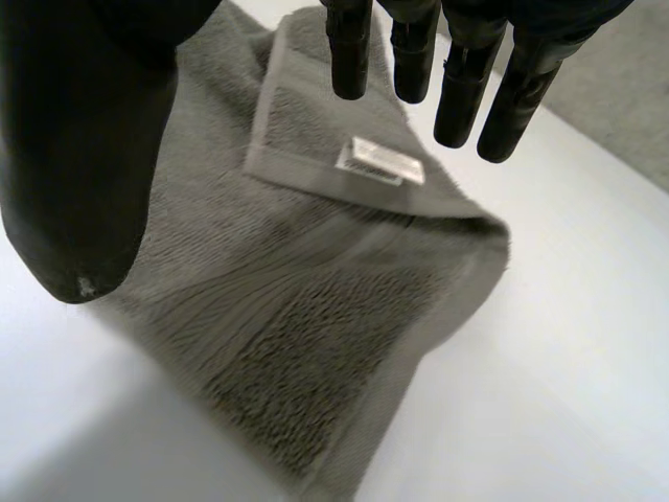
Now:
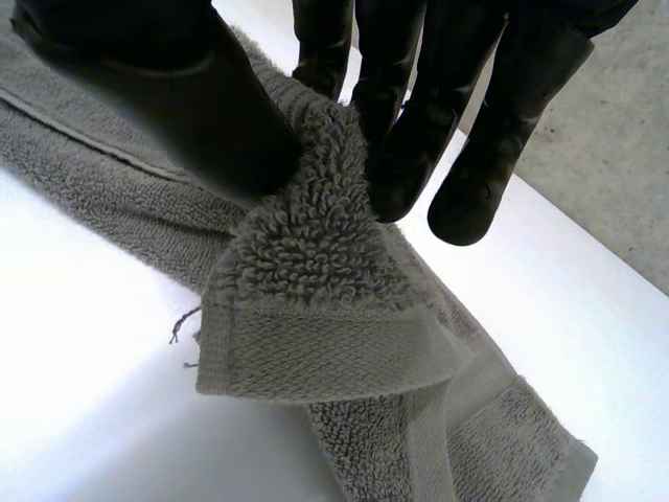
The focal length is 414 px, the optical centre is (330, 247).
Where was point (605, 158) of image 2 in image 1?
[585, 50]
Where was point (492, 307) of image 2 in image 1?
[498, 177]
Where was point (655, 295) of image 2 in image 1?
[631, 173]
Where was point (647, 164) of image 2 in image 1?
[623, 51]
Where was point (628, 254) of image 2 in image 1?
[606, 141]
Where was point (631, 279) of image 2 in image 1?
[610, 161]
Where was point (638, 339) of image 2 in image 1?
[618, 204]
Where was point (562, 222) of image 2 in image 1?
[547, 115]
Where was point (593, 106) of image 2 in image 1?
out of view
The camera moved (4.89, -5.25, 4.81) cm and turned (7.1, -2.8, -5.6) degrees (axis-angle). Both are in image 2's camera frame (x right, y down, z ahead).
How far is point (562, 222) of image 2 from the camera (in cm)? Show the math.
Same point in image 1: (547, 115)
Lens distortion: small
Without the rotation = (547, 115) rotated by (-7.1, 2.8, 5.6) degrees = (576, 189)
Parallax in y = 189 − 222 = -33 px
Pixels from centre = 189 − 247 = -58 px
Depth = (focal length × move down − pixels from centre × move ahead) / parallax = (414 × (-5.25) − (-58) × 4.81) / (-33) = (-2173.5 − (-278.98)) / (-33) = -1894.52 / (-33) = 57.4 cm
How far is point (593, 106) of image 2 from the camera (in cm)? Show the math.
Same point in image 1: out of view, so can't triangulate
Depth by eye ≈ 53.8 cm
